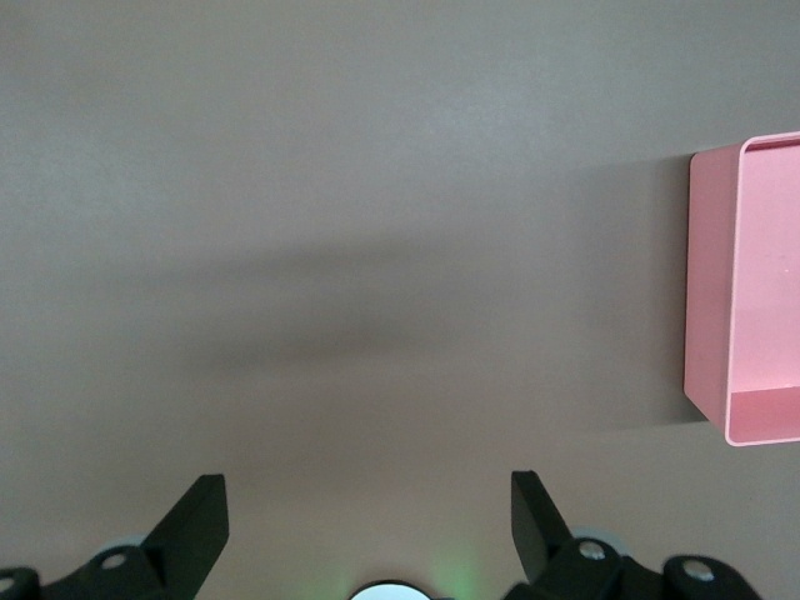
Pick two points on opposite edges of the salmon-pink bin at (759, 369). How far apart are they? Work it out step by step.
Actual size ≈ 31.5 cm
Opposite edges: (741, 143), (741, 445)
Size in the image = 445 - 143 = 302 px
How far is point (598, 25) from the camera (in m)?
0.502
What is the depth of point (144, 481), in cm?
65.8
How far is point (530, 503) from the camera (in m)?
0.126
